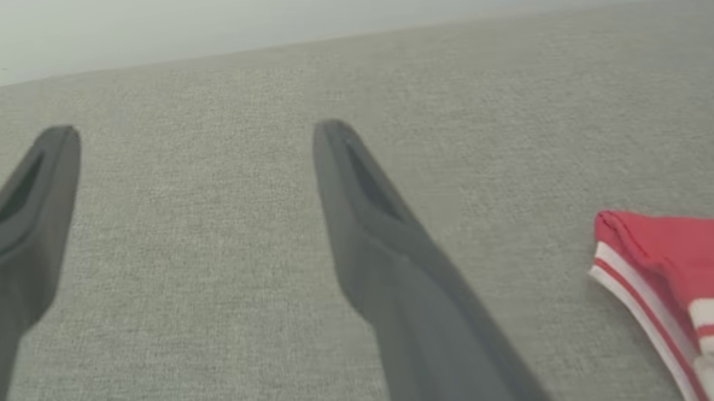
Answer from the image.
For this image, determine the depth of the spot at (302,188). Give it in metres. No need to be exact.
0.32 m from the camera.
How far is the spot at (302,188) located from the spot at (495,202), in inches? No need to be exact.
The distance is about 4 in.
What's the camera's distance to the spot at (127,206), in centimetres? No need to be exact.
Roughly 31 cm.
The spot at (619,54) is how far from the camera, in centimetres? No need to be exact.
I'd estimate 41 cm.
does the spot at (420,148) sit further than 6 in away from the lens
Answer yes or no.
yes
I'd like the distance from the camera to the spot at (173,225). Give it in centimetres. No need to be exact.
Somewhere near 30 cm.
